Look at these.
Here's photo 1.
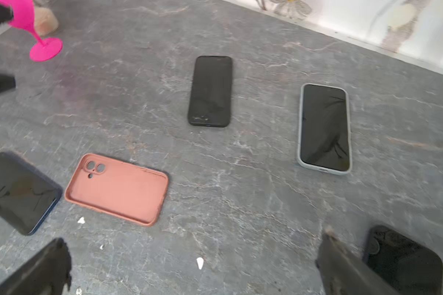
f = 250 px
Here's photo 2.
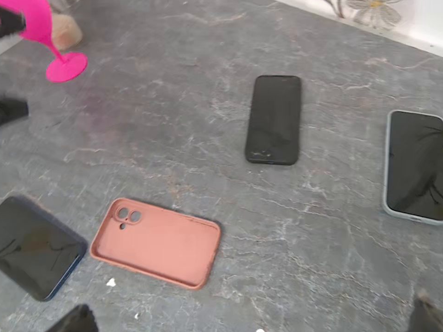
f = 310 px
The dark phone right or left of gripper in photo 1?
Left.
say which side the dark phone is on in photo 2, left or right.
Left.
